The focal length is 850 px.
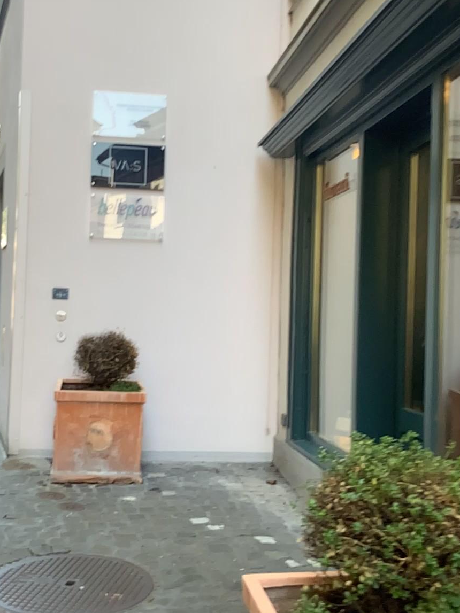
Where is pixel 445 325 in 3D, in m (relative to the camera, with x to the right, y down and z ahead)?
(0.84, 0.07, 3.41)

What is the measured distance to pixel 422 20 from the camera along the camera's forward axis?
3.07 metres

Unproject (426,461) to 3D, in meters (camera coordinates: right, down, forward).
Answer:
(0.43, 0.34, 1.90)

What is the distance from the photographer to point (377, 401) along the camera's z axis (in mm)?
4430

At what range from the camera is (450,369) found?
3395 mm

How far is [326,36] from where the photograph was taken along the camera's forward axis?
4598 mm

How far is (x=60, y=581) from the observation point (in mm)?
3483

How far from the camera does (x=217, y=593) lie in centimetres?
341

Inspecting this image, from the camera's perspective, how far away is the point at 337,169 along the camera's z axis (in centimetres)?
492

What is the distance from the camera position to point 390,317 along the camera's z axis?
4346mm

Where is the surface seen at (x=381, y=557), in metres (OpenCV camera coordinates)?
(0.31, 0.52, 1.81)

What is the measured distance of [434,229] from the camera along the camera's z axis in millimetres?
3359
